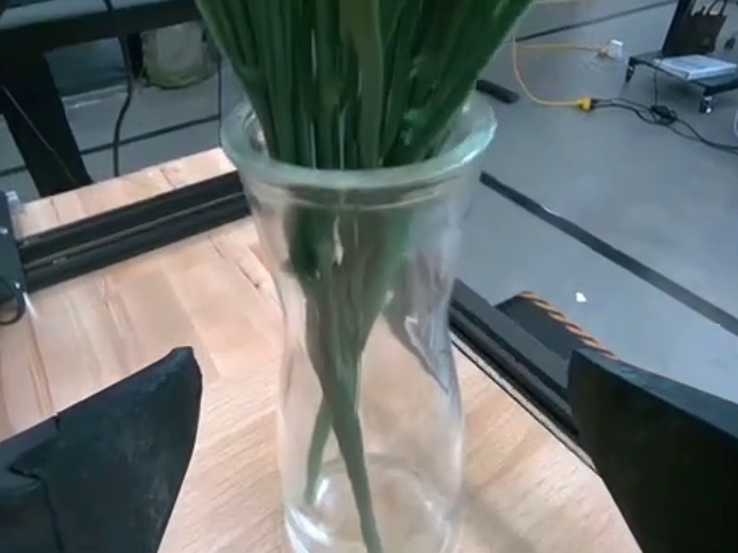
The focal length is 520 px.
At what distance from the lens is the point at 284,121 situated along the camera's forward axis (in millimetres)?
79

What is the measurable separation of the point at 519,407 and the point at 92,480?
17.3 centimetres

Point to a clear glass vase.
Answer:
(360, 313)

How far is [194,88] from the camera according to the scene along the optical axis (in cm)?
314.6

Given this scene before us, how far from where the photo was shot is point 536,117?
2.754 m

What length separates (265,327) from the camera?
0.450 meters

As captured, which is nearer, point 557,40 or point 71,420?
point 71,420

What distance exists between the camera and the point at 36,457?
0.060 metres

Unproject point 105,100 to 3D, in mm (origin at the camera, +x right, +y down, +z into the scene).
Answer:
(-1582, -1058, 3009)

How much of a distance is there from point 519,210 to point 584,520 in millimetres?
2037

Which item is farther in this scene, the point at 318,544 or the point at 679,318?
the point at 679,318

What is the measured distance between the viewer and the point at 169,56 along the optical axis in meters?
3.020

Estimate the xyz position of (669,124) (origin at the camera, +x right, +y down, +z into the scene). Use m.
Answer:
(1.529, -0.776, 2.685)

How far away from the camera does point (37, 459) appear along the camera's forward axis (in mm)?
59

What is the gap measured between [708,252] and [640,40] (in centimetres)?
221.5

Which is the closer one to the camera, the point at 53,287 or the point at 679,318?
the point at 53,287

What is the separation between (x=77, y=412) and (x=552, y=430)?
0.174 metres

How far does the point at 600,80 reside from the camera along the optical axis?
307.7 centimetres
